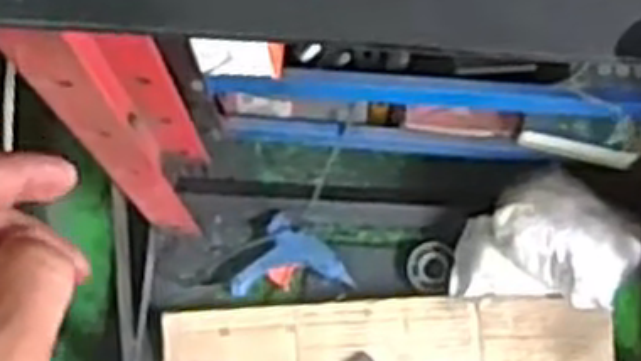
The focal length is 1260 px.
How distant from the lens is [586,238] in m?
1.338

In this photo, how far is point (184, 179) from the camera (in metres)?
1.464

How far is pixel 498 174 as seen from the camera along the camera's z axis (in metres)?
1.405

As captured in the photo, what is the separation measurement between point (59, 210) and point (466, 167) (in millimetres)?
469

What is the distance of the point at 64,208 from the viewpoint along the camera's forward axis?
145.9 centimetres

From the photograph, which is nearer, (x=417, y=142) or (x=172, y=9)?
(x=172, y=9)

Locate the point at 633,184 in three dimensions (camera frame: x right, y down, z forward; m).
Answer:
(0.339, 0.005, 1.362)

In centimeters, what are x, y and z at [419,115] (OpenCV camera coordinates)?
(11.0, -7.2, 140.0)

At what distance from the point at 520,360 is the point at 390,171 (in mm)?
261

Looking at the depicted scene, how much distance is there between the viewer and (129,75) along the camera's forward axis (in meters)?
1.148

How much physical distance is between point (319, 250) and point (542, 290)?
0.865 feet

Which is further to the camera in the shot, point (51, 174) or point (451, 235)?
point (451, 235)

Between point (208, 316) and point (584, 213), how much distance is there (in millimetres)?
439

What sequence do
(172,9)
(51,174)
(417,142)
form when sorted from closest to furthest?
(51,174) < (172,9) < (417,142)

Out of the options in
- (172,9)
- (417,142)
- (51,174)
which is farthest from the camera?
(417,142)

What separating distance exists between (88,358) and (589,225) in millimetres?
585

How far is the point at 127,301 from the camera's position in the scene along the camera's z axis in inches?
53.97

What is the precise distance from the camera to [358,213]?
1.476m

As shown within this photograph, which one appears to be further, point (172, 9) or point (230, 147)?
point (230, 147)

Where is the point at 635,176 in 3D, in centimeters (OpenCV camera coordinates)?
(34.0, -0.5, 135.9)

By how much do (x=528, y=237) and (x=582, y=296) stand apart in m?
0.085

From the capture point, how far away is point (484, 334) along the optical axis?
1419 millimetres

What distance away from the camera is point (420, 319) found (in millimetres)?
1433
